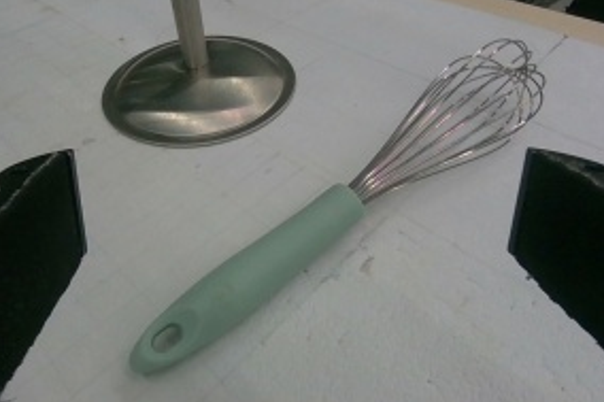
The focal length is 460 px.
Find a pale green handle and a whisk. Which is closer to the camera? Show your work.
Pale green handle: at (222, 298), depth ≈ 19.6 cm
Whisk: at (477, 105), depth ≈ 31.3 cm
Comparison: 19.6 < 31.3
Answer: pale green handle
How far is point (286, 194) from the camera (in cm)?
26.6
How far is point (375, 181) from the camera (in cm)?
25.5
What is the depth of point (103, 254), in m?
0.243
